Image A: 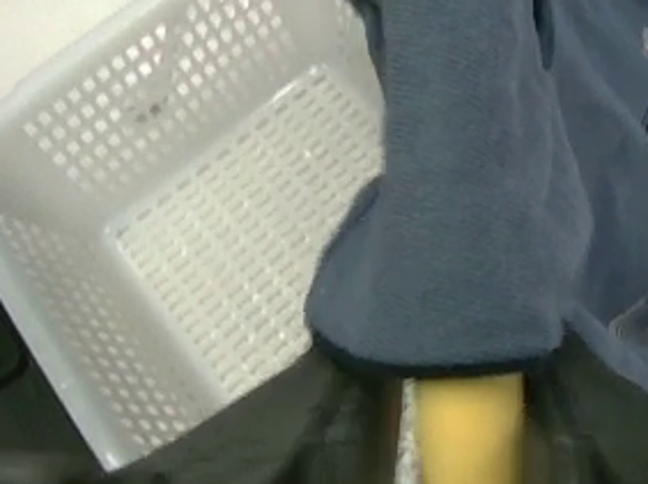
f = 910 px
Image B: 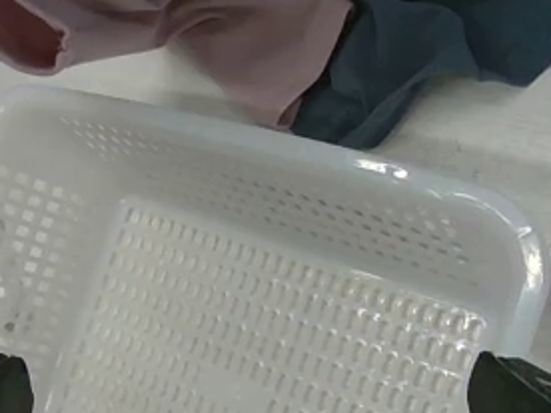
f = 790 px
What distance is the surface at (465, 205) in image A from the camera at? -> 10 centimeters
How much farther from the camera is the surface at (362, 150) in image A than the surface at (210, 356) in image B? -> 10 centimeters
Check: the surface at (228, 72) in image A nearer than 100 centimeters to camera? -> Yes
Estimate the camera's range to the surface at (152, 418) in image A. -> 48 centimeters
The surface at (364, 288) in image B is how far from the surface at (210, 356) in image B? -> 11 centimeters
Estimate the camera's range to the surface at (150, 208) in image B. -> 52 centimeters
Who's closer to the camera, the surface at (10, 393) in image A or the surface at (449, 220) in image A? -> The surface at (449, 220) in image A
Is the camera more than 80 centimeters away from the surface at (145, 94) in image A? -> No
